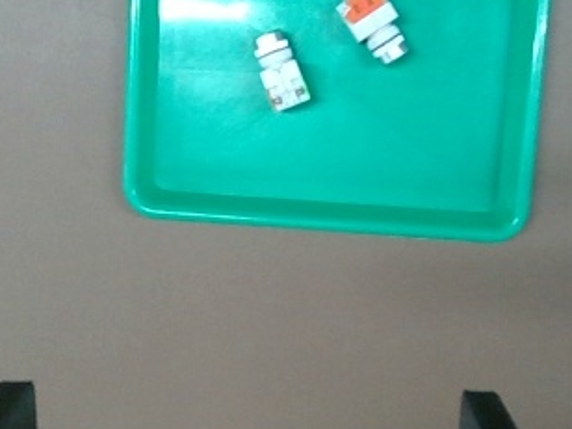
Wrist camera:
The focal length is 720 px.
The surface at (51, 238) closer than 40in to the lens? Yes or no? yes
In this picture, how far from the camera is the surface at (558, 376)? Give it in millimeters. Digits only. 643
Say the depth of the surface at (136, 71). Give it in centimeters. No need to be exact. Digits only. 59
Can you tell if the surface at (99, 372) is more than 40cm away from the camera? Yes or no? yes
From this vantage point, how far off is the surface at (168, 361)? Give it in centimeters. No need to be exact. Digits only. 66
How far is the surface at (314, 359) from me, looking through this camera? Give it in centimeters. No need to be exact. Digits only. 65
